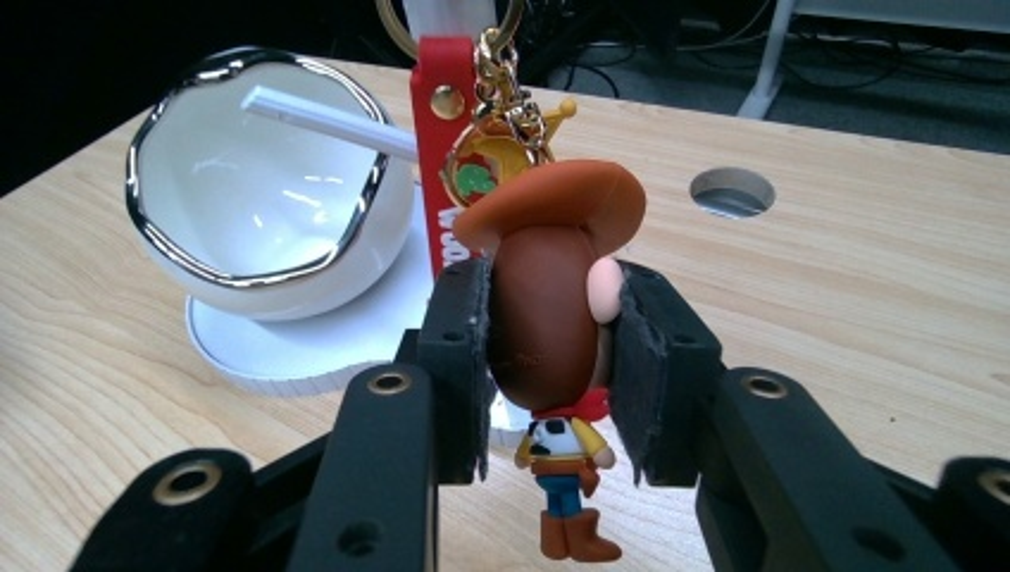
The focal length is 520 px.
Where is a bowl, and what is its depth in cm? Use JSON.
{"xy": [267, 206], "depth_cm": 29.9}
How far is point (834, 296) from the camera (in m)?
0.261
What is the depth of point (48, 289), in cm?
35.2
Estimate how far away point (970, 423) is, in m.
0.212
